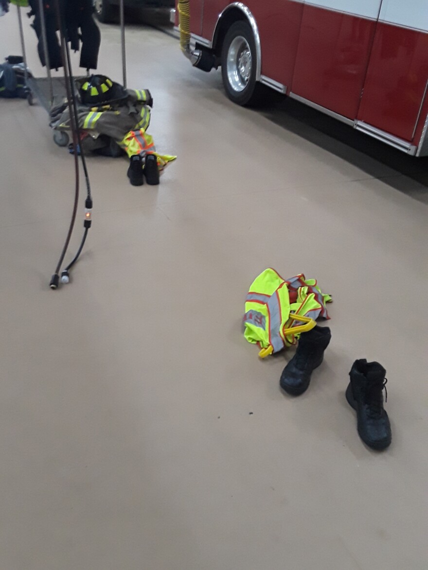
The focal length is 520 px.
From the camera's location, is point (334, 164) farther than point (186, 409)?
Yes

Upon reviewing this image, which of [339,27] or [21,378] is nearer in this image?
[21,378]

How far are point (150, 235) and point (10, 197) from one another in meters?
1.12

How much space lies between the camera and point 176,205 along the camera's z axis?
3.66 meters

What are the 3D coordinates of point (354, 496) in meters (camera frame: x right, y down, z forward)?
(0.50, 0.76, 1.84)

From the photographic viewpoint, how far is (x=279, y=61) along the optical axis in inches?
192

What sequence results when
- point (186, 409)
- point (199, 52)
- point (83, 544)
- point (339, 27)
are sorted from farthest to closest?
point (199, 52)
point (339, 27)
point (186, 409)
point (83, 544)

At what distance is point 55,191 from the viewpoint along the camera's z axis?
3.75 m

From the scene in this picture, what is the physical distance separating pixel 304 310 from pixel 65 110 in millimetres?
2847

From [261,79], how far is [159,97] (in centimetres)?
129

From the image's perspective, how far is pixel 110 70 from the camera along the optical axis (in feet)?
22.0

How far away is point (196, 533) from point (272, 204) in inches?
101

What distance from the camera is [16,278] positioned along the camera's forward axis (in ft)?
9.17

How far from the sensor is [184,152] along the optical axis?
14.8 ft

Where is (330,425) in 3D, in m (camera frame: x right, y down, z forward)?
(0.48, 0.57, 2.11)

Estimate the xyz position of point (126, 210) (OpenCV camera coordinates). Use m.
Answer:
(-0.61, -0.52, 3.56)

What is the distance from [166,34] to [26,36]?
2449 mm

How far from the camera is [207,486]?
6.01 feet

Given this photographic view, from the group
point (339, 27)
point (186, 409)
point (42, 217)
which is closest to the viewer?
point (186, 409)

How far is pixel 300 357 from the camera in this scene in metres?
2.29

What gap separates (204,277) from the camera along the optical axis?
293 cm

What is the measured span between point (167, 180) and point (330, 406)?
2.43m

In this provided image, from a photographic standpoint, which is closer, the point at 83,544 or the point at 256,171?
the point at 83,544
